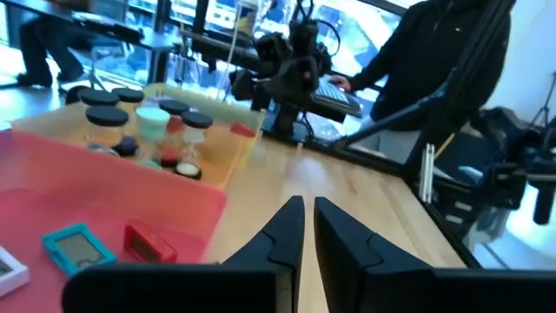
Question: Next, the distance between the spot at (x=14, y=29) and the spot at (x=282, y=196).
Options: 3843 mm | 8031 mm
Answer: 3843 mm

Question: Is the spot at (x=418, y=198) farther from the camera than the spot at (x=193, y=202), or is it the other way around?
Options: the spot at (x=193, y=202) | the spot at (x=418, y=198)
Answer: the spot at (x=418, y=198)

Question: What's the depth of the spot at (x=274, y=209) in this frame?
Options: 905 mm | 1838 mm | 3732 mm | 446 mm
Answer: 446 mm

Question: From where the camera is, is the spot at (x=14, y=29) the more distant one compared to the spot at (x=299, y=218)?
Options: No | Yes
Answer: Yes

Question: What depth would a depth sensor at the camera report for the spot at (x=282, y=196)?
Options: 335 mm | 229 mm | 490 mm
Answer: 490 mm

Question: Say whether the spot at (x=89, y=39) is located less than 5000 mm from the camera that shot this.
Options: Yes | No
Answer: Yes

